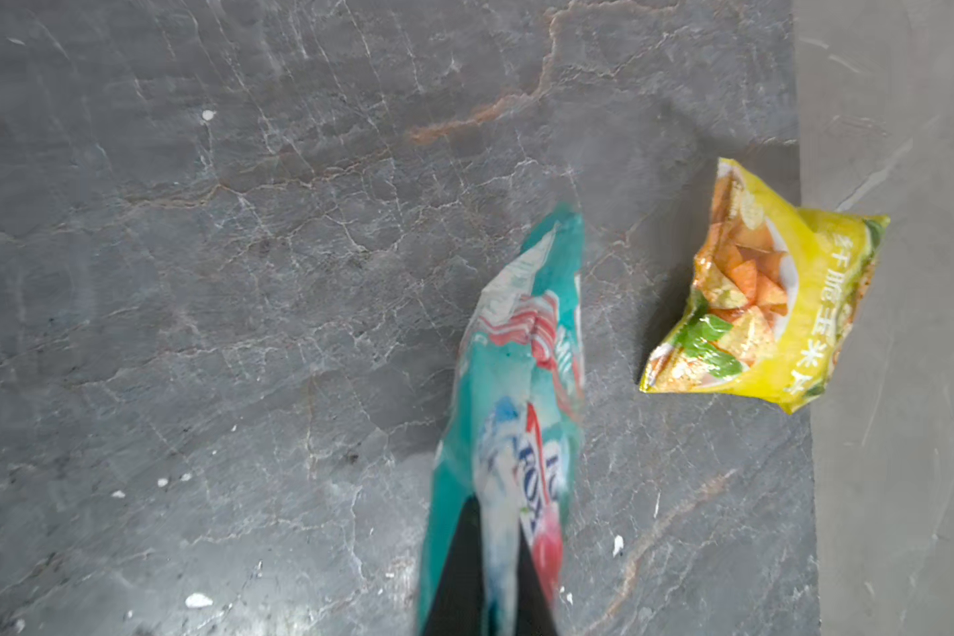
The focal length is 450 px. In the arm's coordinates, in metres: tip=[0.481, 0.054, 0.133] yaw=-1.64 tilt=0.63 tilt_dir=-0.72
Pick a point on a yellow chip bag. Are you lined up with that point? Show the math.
Yellow chip bag: at (776, 305)
Where the gripper would land if it went straight down: (380, 386)
Offset right in the image: about 0.197 m
Offset up in the image: about 0.032 m
Image right, in the arm's axes = (cos(yaw), sin(yaw)) = (cos(-1.64), sin(-1.64)) = (-0.069, -0.998)
Image up, in the arm's axes = (-sin(yaw), cos(yaw)) = (0.998, -0.069)
Move = offset right * image right + offset up * image up = 0.197 * (-0.069, -0.998) + 0.032 * (0.998, -0.069) = (0.018, -0.199) m
Target = tip + move = (0.481, 0.054) + (0.018, -0.199) = (0.499, -0.145) m
Distance to move = sqrt(0.018^2 + (-0.199)^2) = 0.200 m
Lined up (within 0.02 m)? 0.200 >= 0.02, so no
